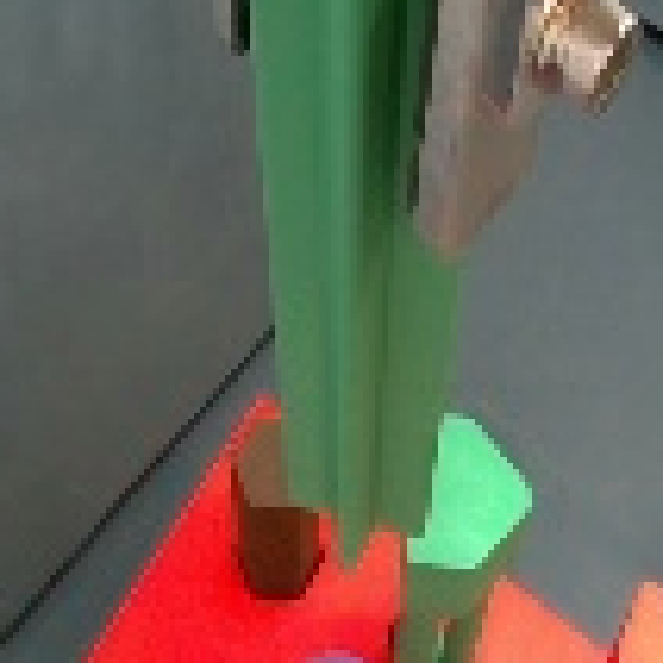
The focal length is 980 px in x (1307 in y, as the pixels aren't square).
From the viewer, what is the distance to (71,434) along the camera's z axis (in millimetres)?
442

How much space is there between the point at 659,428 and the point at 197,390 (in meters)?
0.230

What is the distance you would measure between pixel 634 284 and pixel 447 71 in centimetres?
45.2

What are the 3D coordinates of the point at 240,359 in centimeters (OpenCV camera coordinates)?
(-4.6, 1.0, 49.3)

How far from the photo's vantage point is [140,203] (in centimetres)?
46.1

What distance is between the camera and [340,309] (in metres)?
0.160

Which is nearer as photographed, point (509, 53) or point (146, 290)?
point (509, 53)

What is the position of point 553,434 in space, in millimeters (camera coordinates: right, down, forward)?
(110, 38, 490)

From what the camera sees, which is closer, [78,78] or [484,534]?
[484,534]

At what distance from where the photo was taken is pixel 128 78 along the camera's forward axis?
457 millimetres

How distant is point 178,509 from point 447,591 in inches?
7.82

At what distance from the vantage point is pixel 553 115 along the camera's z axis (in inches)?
23.57

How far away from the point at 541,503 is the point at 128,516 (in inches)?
7.70

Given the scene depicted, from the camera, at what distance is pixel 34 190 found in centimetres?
43.1

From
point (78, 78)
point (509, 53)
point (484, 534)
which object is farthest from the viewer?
point (78, 78)

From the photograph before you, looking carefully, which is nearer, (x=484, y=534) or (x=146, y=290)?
(x=484, y=534)

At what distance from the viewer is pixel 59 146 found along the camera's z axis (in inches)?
17.23

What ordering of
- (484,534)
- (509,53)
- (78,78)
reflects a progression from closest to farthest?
1. (509,53)
2. (484,534)
3. (78,78)

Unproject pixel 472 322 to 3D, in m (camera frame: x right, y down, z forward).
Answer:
(0.074, -0.004, 0.522)

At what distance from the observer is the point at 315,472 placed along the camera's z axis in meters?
0.198

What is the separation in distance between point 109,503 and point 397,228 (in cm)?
31.9

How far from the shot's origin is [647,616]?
282 millimetres

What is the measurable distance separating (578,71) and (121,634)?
31.4 centimetres
